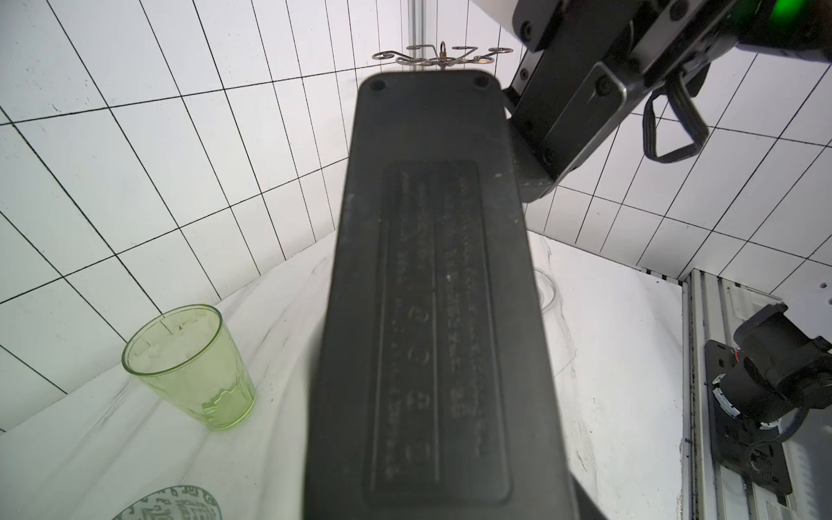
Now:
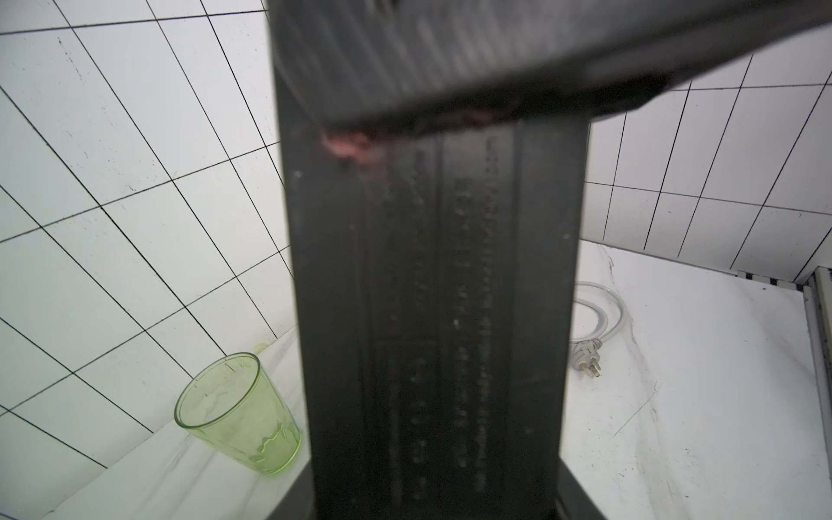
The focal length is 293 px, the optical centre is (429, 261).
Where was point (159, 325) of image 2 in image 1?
[81, 272]
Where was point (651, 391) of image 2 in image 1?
[572, 355]
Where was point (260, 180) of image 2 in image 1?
[214, 126]
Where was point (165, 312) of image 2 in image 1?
[90, 259]
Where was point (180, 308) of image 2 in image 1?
[109, 256]
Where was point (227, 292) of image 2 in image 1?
[167, 244]
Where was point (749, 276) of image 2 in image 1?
[648, 271]
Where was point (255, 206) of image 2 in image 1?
[209, 153]
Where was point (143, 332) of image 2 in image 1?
[61, 278]
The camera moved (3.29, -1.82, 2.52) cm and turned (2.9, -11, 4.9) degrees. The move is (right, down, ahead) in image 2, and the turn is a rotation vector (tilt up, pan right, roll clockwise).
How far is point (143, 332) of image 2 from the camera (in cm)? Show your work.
Match in image 1: (61, 278)
Lens distortion: small
Without the rotation = (61, 278) rotated by (-2.9, 11, -4.9) degrees = (180, 312)
Parallax in x = 180 - 143 = 37 px
Pixels from centre = 180 - 429 = -249 px
Depth = (focal length · move right - pixels from centre · move ahead) / parallax = (293 · 3.29 - (-249) · 2.52) / 37 = (963.97 - (-627.48)) / 37 = 1591.45 / 37 = 43.0 cm
